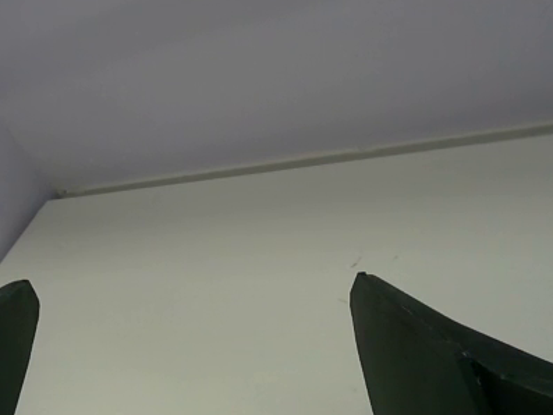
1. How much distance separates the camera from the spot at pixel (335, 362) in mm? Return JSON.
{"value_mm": 543}
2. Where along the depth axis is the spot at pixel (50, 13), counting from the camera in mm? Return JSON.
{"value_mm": 761}
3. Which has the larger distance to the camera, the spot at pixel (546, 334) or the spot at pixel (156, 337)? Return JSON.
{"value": "spot at pixel (156, 337)"}
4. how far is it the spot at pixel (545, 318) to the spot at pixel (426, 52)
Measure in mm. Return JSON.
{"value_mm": 337}
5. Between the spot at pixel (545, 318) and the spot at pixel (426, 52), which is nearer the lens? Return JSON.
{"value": "spot at pixel (545, 318)"}
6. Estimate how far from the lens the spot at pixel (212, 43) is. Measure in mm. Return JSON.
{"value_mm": 743}
